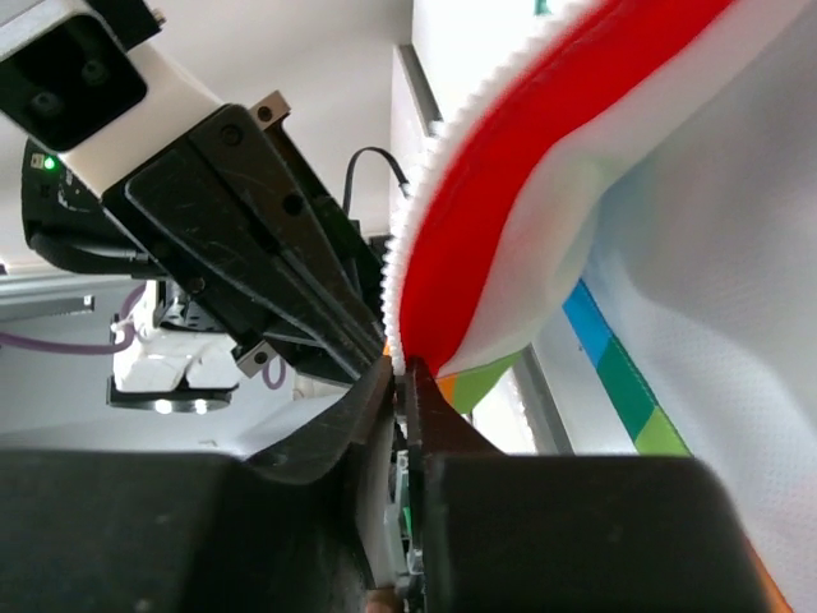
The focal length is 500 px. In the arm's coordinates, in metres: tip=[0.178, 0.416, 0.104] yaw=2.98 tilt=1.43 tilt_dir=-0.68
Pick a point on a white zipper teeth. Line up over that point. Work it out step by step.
White zipper teeth: pixel (469, 114)
Going straight down, the gripper lands at: (456, 363)
Gap right in the image ≈ 0.036 m
Gap up in the image ≈ 0.071 m
Image right, in the arm's axes = (cos(yaw), sin(yaw)) = (cos(2.98), sin(2.98)) = (-0.987, 0.161)
Image up, in the arm's axes = (-sin(yaw), cos(yaw)) = (-0.161, -0.987)
Move = gap right × image right + gap up × image up = 0.036 × (-0.987, 0.161) + 0.071 × (-0.161, -0.987) = (-0.047, -0.064) m
Target = tip + move = (0.178, 0.416) + (-0.047, -0.064) = (0.131, 0.352) m
Length of the move = √((-0.047)² + (-0.064)²) = 0.079 m
Lined up before the move (within 0.02 m)? 0.079 ≥ 0.02, so no
